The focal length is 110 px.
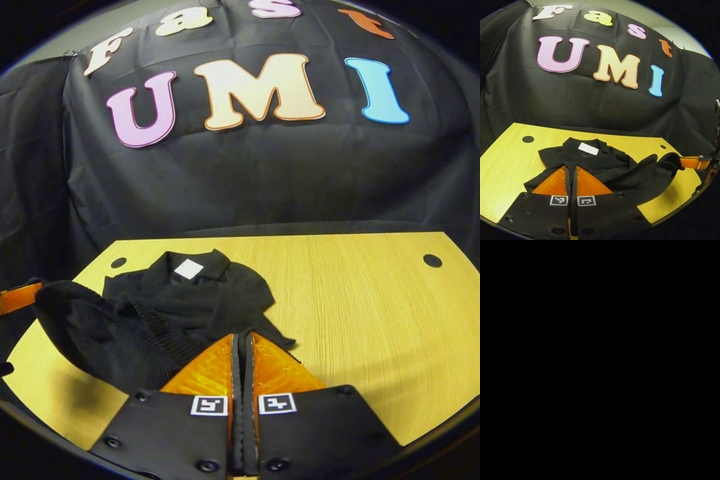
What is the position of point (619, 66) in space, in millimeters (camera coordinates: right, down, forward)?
(145, -377, 586)

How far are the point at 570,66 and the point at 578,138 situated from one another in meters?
0.45

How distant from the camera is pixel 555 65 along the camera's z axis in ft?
1.58

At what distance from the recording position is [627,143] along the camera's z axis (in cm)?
56.5

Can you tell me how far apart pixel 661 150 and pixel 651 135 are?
302mm

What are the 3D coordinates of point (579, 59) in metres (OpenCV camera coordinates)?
(-0.092, -0.399, 0.509)

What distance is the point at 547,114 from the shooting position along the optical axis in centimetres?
56.4

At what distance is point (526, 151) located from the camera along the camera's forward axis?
0.27 m

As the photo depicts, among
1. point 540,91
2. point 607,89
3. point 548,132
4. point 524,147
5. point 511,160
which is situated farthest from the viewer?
point 607,89

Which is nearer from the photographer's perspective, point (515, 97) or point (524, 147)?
point (524, 147)

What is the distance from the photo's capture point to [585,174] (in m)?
0.11

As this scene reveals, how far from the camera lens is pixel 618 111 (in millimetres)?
688

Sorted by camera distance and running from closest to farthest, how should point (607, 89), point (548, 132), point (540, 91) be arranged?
point (548, 132) → point (540, 91) → point (607, 89)

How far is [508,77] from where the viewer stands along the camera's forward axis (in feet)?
1.36

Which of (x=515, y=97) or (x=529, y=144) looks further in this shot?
(x=515, y=97)

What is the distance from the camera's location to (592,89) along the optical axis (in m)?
0.59

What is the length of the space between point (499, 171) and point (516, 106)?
50.2cm

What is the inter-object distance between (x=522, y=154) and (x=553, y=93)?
0.41 meters

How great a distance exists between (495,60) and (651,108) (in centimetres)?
120.3

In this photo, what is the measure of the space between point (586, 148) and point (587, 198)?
0.35 m

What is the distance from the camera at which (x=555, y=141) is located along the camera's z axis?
1.273 ft

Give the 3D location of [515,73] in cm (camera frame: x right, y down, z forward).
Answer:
(-48.4, -33.6, 42.2)

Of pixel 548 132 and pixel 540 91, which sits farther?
pixel 540 91
